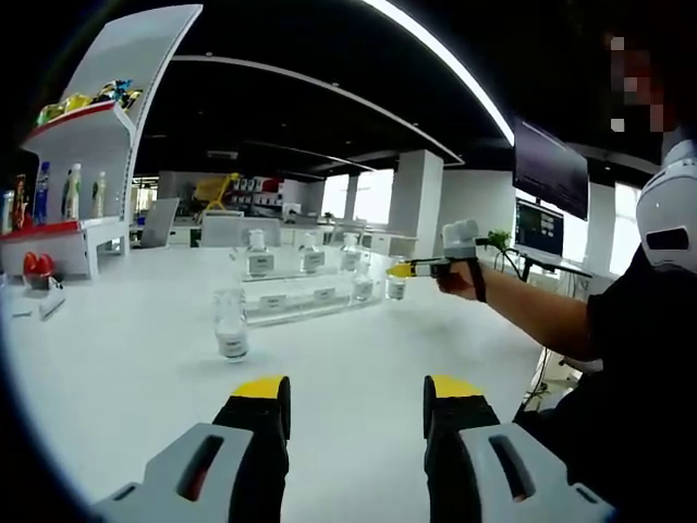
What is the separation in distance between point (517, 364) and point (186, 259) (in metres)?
1.014

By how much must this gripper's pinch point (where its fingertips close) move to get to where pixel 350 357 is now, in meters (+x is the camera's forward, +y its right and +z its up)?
(0.190, -0.006, -0.084)

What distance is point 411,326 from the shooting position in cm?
44.2

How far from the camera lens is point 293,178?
5.529 meters

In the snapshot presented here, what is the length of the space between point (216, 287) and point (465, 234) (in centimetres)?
57.2

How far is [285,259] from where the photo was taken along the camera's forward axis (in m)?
0.446

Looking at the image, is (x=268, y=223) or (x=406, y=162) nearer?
(x=268, y=223)

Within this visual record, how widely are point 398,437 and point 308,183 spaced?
597.3cm

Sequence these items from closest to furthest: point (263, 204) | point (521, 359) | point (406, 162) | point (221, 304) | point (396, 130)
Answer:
point (221, 304), point (521, 359), point (396, 130), point (406, 162), point (263, 204)

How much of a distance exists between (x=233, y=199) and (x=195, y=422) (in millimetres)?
5921

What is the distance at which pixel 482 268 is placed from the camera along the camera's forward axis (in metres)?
0.384

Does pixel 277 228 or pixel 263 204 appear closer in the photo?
pixel 277 228

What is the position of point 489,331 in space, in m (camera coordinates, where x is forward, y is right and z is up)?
(0.433, 0.296, -0.148)

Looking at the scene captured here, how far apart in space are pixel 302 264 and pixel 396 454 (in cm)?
38.6

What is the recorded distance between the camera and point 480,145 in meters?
3.472

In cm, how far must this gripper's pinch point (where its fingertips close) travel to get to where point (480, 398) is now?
7.4

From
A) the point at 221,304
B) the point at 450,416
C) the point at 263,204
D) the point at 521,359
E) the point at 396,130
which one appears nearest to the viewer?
the point at 450,416

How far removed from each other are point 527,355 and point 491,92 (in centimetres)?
296.9

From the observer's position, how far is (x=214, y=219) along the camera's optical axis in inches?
39.57

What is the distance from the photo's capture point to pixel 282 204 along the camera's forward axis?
5.548 metres

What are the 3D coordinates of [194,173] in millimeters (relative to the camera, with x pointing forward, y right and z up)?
(4456, -4109, 2319)

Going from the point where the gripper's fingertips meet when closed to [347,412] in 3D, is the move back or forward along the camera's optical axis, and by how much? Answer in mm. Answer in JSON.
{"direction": "forward", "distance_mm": 84}

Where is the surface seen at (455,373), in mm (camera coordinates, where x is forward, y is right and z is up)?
(289, 147, -159)

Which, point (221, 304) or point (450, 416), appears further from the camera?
point (221, 304)

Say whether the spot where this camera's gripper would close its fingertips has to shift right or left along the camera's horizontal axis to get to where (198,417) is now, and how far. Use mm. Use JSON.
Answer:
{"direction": "left", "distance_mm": 152}

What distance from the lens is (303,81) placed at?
2271mm

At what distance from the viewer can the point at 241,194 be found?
5061mm
